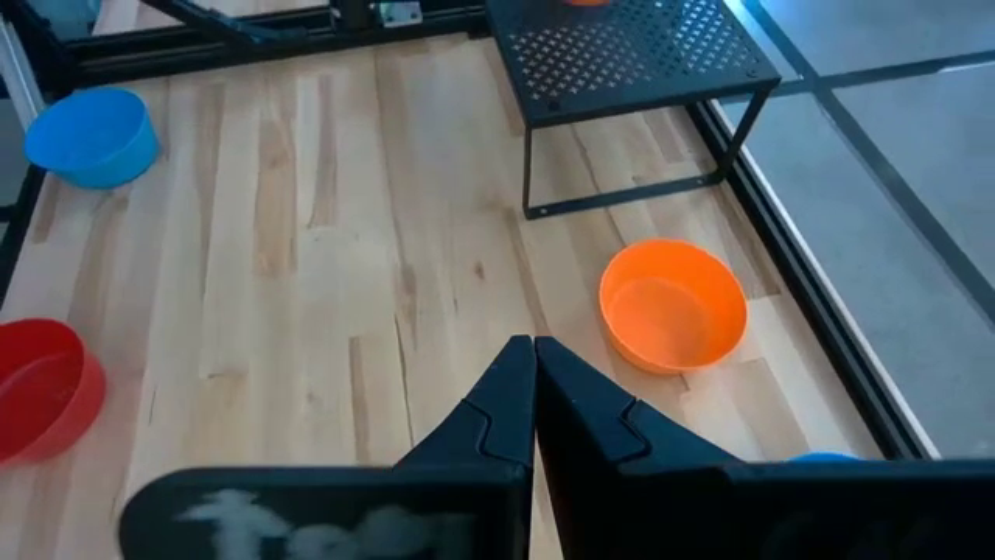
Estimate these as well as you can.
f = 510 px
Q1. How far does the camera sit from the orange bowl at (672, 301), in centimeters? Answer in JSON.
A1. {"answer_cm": 45.9}

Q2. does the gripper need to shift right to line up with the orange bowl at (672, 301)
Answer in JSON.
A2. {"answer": true}

